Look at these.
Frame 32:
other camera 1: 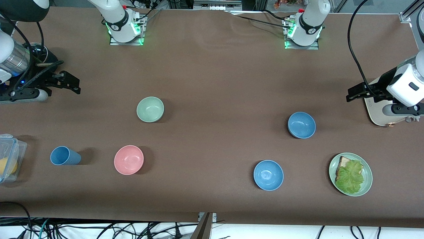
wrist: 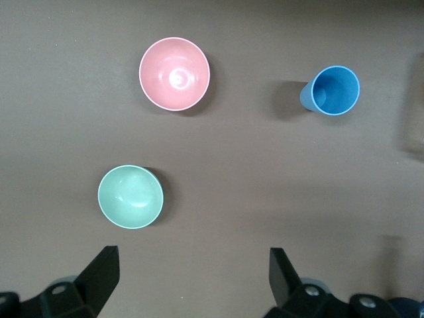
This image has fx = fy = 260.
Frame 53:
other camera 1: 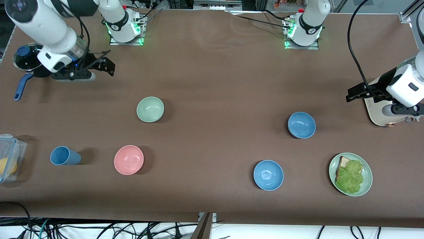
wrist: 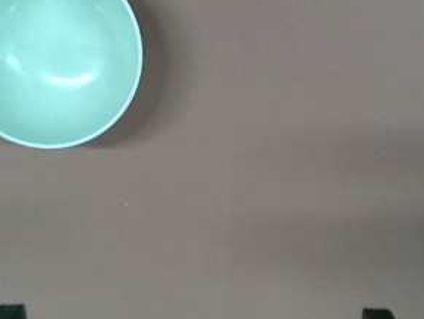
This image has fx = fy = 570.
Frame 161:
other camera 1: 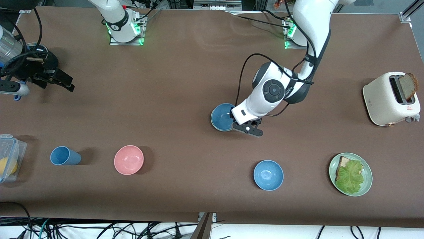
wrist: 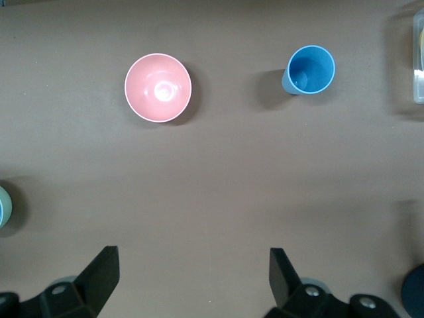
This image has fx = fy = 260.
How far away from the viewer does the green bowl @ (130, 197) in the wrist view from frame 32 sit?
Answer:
571 mm
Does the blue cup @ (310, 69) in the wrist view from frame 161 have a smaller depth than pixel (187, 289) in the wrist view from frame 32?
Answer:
yep
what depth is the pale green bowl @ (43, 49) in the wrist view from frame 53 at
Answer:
431 mm
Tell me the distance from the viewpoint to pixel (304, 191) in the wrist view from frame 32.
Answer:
565 mm
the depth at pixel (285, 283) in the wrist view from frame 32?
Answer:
114 mm
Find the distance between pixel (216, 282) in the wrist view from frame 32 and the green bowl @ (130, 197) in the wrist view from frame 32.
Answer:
284 mm
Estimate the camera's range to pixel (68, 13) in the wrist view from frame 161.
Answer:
551 mm
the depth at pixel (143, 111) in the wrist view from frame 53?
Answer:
447 mm
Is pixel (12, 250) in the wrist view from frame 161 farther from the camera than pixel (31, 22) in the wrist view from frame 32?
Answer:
yep
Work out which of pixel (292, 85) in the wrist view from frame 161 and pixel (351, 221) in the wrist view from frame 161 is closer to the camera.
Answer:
pixel (292, 85) in the wrist view from frame 161
